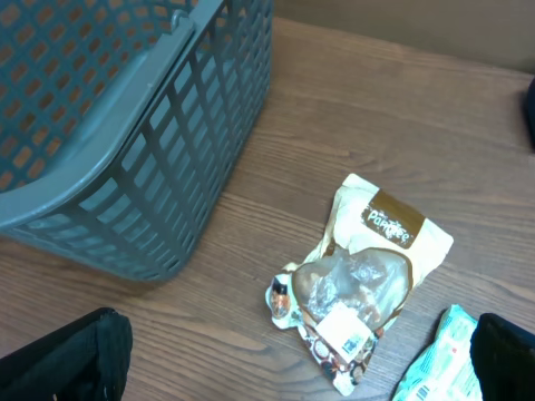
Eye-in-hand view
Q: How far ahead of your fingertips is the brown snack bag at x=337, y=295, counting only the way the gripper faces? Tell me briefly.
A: About 23.5cm, forward only.
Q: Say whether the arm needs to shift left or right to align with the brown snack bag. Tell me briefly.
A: Right.
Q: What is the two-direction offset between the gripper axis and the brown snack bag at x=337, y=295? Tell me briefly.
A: Move the gripper 4.2cm right and 19.0cm down.
